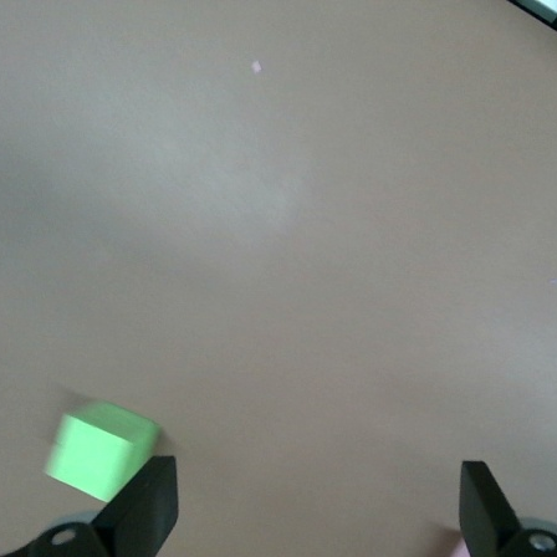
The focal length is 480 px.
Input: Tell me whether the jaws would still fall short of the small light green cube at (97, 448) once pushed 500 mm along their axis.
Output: no
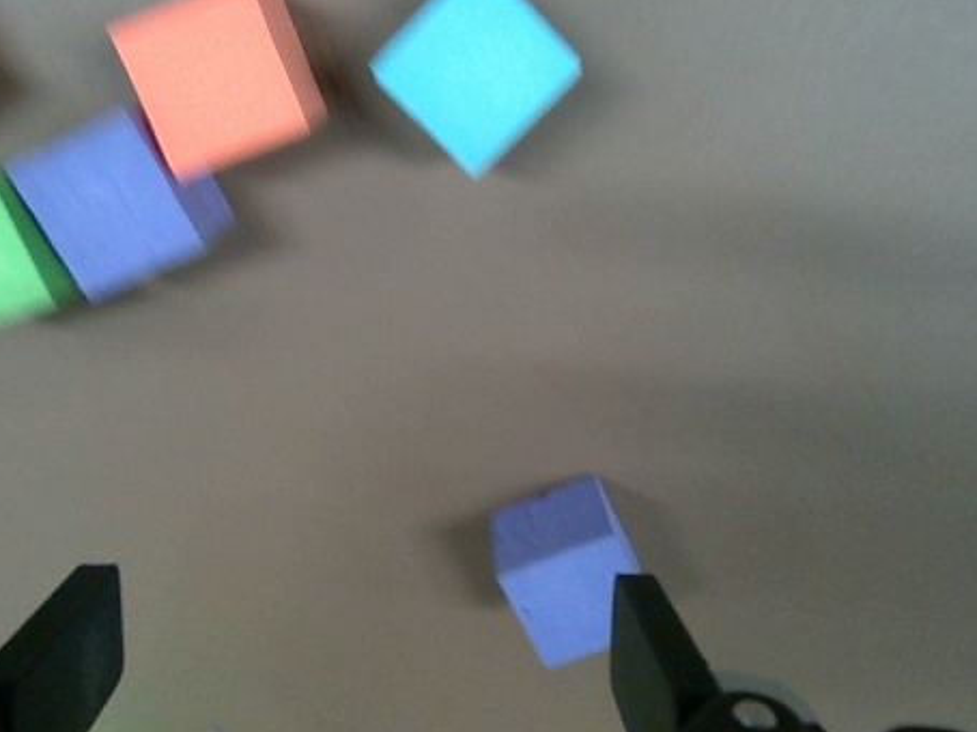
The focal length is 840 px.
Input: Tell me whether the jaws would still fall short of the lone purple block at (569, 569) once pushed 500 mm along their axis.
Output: no
